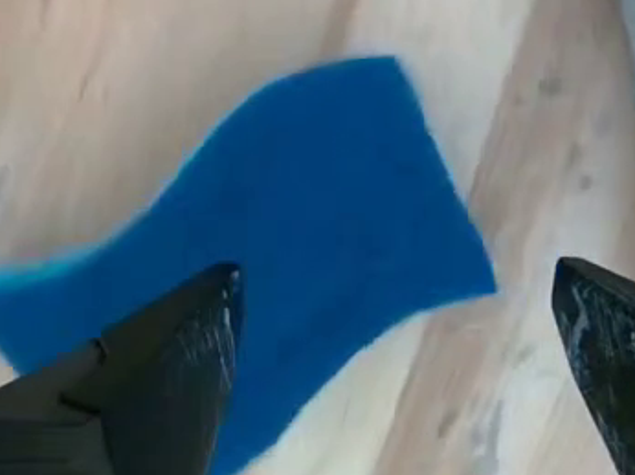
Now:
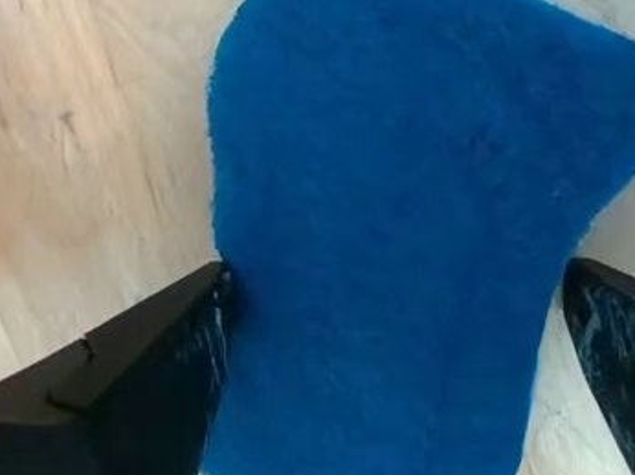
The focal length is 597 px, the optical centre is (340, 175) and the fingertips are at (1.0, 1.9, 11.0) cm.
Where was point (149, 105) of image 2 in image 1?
[126, 31]
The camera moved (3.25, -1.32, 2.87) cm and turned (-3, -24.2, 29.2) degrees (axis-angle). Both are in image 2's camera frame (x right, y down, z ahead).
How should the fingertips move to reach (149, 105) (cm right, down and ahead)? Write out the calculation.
Same point in image 1: (126, 31)
Lens distortion: small
Corrected for the turn = (126, 31) rotated by (3, 24.2, -29.2) degrees = (329, 65)
Disparity in x = 329 - 149 = 180 px
Pixels from centre = 329 - 340 = -11 px
Depth = (focal length * move right - pixels from centre * move ahead) / disparity = (597 * 3.25 - (-11) * 2.87) / 180 = (1940.25 - (-31.57)) / 180 = 1971.82 / 180 = 11.0 cm
Right of the camera = (x - centre x) * depth / focal length = (149 - 340) * 11.0 / 597 = -3.5 cm
Down from the camera = (y - centre y) * depth / focal length = (105 - 175) * 11.0 / 597 = -1.3 cm
Offset = (right, down, depth) - fingertips = (-3.5, -1.3, 11.0) - (1.0, 1.9, 11.0) = (-4.5, -3.2, 0.0) cm
Would closing now pinch that exact spot? no
